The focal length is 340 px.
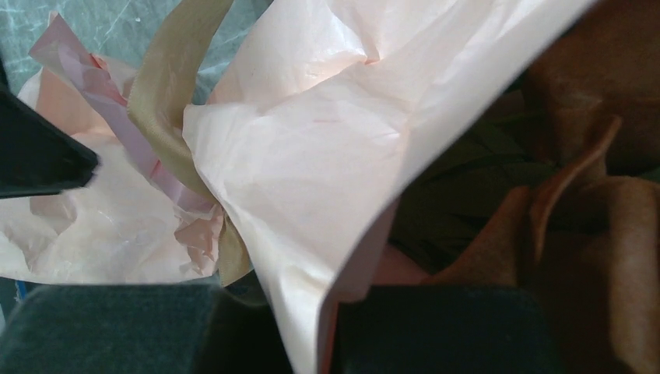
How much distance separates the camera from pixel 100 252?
0.604 ft

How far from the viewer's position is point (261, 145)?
0.074 m

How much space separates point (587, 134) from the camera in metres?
0.104

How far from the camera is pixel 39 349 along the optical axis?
0.096 feet

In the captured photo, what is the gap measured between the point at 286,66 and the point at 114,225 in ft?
0.494

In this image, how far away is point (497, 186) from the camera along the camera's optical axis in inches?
4.71

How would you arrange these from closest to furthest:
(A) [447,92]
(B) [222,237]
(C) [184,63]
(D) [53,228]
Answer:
(A) [447,92]
(C) [184,63]
(B) [222,237]
(D) [53,228]

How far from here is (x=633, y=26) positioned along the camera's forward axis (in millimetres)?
97

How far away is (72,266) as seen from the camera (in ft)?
0.613

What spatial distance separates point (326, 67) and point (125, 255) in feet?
0.532

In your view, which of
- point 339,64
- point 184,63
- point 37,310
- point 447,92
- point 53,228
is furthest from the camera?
point 53,228

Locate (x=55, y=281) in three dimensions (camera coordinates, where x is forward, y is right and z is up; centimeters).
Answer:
(18.9, -15.9, -5.4)

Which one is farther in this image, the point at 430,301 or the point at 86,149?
the point at 86,149

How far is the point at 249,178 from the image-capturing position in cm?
7.3

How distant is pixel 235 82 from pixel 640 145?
12.1cm

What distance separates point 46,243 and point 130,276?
0.057 m

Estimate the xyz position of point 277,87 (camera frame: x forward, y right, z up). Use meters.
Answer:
(0.091, -0.016, 0.026)

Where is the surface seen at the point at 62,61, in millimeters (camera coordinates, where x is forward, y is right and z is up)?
(112, -92, 42)

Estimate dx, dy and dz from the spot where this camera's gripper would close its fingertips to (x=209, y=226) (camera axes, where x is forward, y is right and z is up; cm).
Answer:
(1.1, -5.4, -0.1)

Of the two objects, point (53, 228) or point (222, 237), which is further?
point (53, 228)

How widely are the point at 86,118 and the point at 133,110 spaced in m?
0.128

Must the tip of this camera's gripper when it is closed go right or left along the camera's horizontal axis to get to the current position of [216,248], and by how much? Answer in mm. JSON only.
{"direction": "left", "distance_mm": 51}

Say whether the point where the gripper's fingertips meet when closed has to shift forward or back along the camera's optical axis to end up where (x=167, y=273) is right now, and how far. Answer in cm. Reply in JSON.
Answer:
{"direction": "forward", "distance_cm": 2.3}

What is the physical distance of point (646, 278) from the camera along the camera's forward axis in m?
0.063

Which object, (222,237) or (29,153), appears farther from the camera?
(222,237)

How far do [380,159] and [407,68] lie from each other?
0.070ft

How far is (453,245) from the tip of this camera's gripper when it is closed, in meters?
0.055
